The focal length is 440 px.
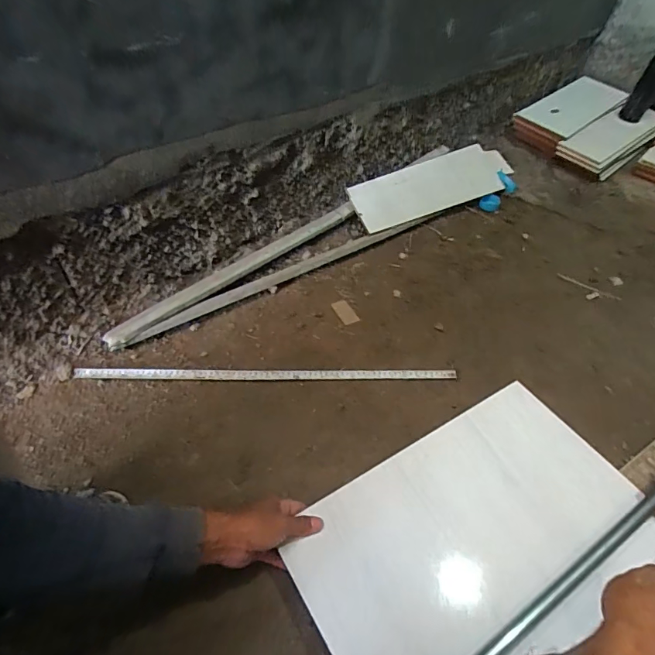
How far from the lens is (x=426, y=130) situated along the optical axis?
4.076ft

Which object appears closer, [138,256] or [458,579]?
[458,579]

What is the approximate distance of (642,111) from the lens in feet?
5.113

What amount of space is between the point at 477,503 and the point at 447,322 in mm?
409

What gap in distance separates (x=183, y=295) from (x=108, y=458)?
0.332 meters

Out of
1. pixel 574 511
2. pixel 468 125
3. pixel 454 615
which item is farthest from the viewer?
pixel 468 125

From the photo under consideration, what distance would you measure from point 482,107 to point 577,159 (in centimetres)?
34.7

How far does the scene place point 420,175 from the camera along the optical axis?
120.0 centimetres

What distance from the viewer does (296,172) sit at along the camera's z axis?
3.244 ft

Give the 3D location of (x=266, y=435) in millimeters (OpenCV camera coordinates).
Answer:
(-101, 180, 738)

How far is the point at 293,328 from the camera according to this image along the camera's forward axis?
911 millimetres

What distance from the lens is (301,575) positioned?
1.859ft

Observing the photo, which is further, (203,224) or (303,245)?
(303,245)

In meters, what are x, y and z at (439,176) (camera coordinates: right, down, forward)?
(0.313, -0.423, 1.238)

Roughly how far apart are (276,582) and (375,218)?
85.3 cm

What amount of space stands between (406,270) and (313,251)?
23.3 centimetres

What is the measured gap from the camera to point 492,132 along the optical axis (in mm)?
1533

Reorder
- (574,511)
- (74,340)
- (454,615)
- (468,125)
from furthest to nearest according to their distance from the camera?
(468,125) → (74,340) → (574,511) → (454,615)

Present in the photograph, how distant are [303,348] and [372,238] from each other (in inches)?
15.39

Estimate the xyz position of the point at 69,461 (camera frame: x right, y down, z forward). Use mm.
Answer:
(-405, 211, 694)

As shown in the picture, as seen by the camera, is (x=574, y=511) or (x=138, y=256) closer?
(x=574, y=511)

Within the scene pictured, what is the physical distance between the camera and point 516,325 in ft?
3.160

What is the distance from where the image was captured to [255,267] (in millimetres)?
973
